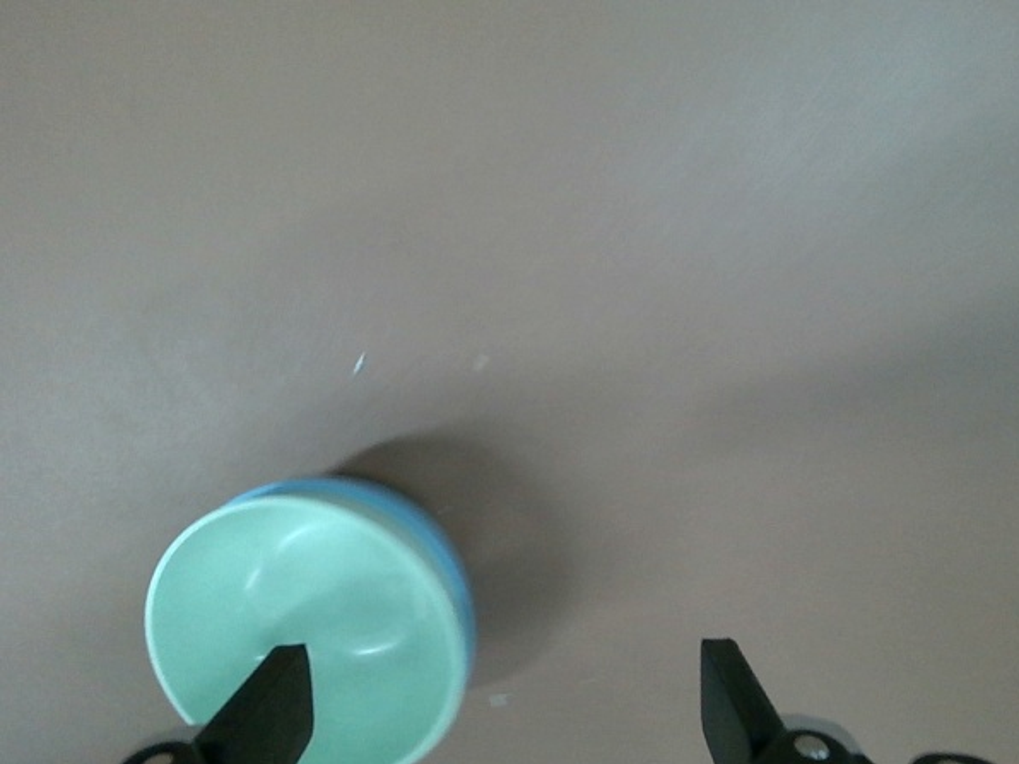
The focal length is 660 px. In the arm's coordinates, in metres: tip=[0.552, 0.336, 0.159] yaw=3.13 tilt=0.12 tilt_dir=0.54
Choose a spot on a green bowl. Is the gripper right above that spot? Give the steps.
Green bowl: pixel (270, 571)
Going straight down, the gripper lands at: (559, 480)
Offset right in the picture ≈ -0.132 m
Offset up in the picture ≈ -0.038 m
Picture right, in the arm's axes = (cos(yaw), sin(yaw)) = (cos(3.13), sin(3.13)) = (-1.000, 0.012)
Picture up, in the arm's axes = (-sin(yaw), cos(yaw)) = (-0.012, -1.000)
Move = offset right × picture right + offset up × picture up = -0.132 × (-1.000, 0.012) + (-0.038) × (-0.012, -1.000) = (0.132, 0.036) m
Target = tip + move = (0.552, 0.336) + (0.132, 0.036) = (0.684, 0.372) m
Distance to move = √(0.132² + 0.036²) = 0.137 m
Lined up (within 0.02 m)? 0.137 ≥ 0.02, so no
